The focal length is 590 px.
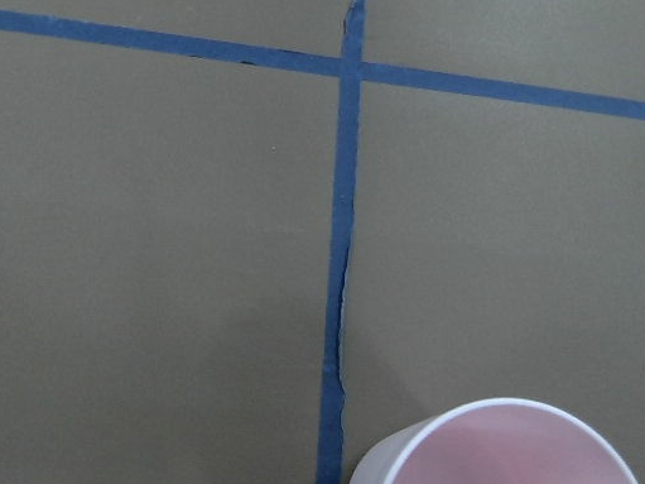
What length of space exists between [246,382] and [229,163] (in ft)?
0.30

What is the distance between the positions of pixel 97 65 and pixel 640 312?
0.844 feet

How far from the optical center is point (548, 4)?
0.972ft

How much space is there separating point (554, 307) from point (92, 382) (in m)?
0.19

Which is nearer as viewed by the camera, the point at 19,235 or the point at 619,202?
the point at 19,235

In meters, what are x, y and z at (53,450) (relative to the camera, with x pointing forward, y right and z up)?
(0.207, -0.096, -0.075)

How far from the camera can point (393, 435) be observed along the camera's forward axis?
0.21 metres

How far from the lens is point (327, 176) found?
9.93 inches

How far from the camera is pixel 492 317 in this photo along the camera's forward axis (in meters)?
0.25

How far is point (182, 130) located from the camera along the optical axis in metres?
0.25

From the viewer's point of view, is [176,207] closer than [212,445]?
No

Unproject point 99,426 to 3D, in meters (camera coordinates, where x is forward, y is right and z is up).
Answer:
(0.212, -0.082, -0.067)

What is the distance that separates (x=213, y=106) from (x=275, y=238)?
6.4 cm

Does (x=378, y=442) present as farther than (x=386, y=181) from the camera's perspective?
No

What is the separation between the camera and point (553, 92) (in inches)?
11.10

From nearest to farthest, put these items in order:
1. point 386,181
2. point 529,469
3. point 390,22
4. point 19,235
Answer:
1. point 529,469
2. point 19,235
3. point 386,181
4. point 390,22

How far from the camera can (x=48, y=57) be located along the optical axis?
0.25 m

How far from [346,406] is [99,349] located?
97 millimetres

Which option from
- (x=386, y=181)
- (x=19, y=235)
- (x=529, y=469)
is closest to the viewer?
(x=529, y=469)

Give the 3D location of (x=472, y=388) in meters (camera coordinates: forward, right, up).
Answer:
(0.236, 0.061, -0.059)

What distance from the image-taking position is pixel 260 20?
268 millimetres

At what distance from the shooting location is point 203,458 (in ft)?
0.70

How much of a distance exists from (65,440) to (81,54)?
0.514 ft
